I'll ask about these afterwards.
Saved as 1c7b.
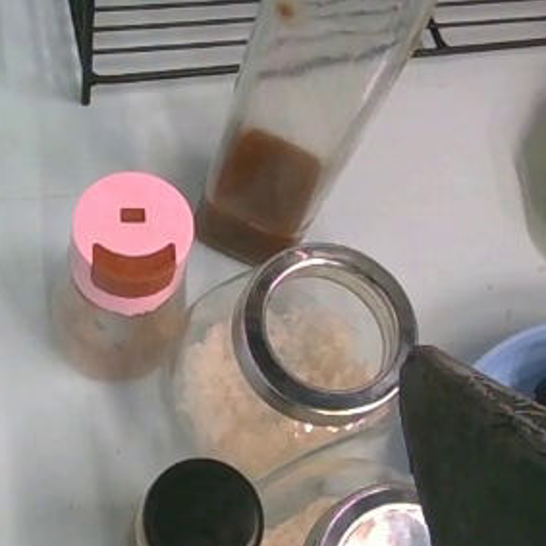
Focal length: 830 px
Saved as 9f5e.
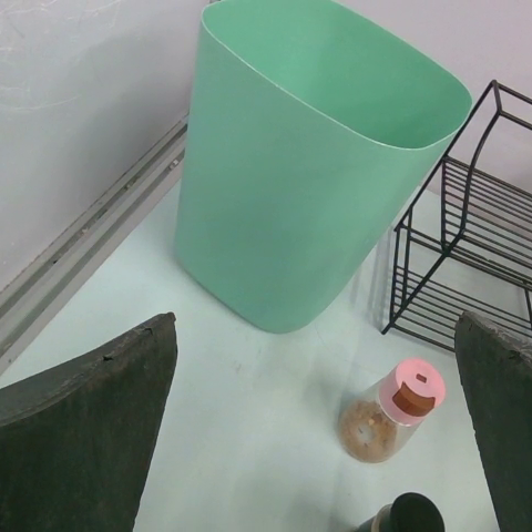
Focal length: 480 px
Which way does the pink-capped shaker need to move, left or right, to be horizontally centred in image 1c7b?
right

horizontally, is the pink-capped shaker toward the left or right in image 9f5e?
right

